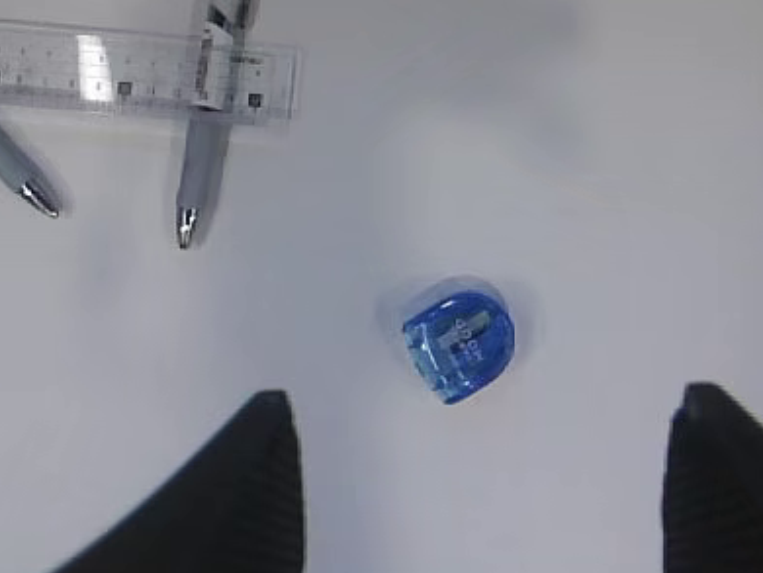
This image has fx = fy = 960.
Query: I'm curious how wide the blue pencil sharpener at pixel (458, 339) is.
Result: 41 mm
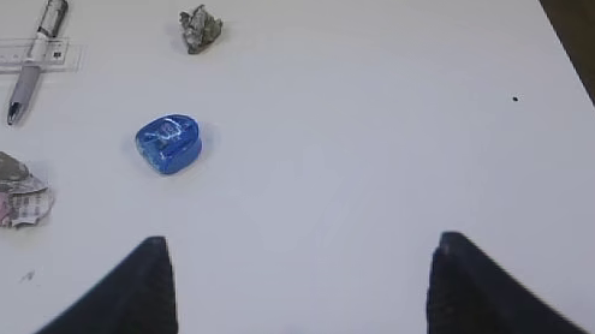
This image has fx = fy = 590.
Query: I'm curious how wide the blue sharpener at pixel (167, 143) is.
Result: 39 mm
